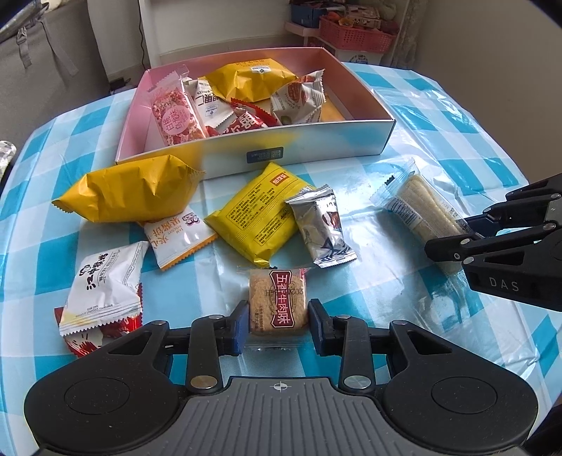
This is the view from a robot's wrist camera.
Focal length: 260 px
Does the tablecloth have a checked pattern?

Yes, it has a blue and white checked pattern.

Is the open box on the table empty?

No, it has packets in it.

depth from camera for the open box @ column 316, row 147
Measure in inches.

Around 8.9 in.

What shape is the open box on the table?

It is rectangular.

